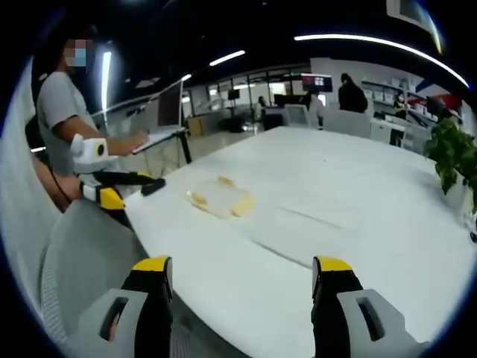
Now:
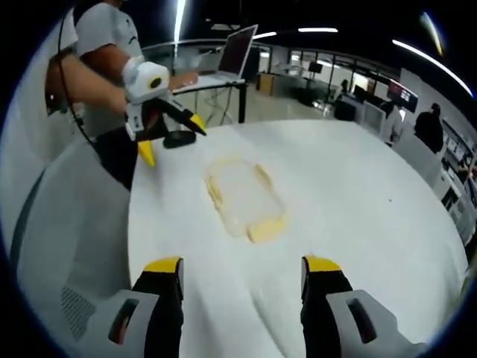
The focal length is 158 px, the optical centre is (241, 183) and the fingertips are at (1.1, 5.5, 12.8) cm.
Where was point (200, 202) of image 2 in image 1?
[189, 213]
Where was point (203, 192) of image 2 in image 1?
[189, 206]
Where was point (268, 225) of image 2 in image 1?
[243, 204]
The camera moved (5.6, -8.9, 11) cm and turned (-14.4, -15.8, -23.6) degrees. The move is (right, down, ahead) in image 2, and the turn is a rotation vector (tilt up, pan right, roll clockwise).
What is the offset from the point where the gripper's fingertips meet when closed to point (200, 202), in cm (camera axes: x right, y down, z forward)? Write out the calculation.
In image 1: (189, 213)
Lens distortion: small
Corrected for the turn = (189, 213) rotated by (14.4, 15.8, 23.6) degrees = (234, 160)
Parallax in y = 160 − 202 = -42 px
Pixels from centre = 160 − 183 = -23 px
Depth = (focal length × move down − pixels from centre × move ahead) / parallax = (158 × (-8.9) − (-23) × 11) / (-42) = (-1406.2 − (-253)) / (-42) = -1153.2 / (-42) = 27.5 cm
Right of the camera ≈ -7.4 cm
Down from the camera ≈ 3.4 cm
Offset = (right, down, depth) − fingertips = (-7.4, 3.4, 27.5) − (1.1, 5.5, 12.8) = (-8.5, -2.1, 14.7) cm
Would the fingertips close on that exact spot? no
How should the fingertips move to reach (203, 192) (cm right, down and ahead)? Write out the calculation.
In image 1: (189, 206)
Lens distortion: small
Corrected for the turn = (189, 206) rotated by (14.4, 15.8, 23.6) degrees = (237, 154)
Parallax in y = 154 − 192 = -38 px
Pixels from centre = 154 − 183 = -29 px
Depth = (focal length × move down − pixels from centre × move ahead) / parallax = (158 × (-8.9) − (-29) × 11) / (-38) = (-1406.2 − (-319)) / (-38) = -1087.2 / (-38) = 28.6 cm
Right of the camera = (x − centre x) × depth / focal length = (203 − 241) × 28.6 / 158 = -6.9 cm
Down from the camera = (y − centre y) × depth / focal length = (192 − 183) × 28.6 / 158 = 1.6 cm
Offset = (right, down, depth) − fingertips = (-6.9, 1.6, 28.6) − (1.1, 5.5, 12.8) = (-8.0, -3.9, 15.8) cm
Would the fingertips close on that exact spot? no
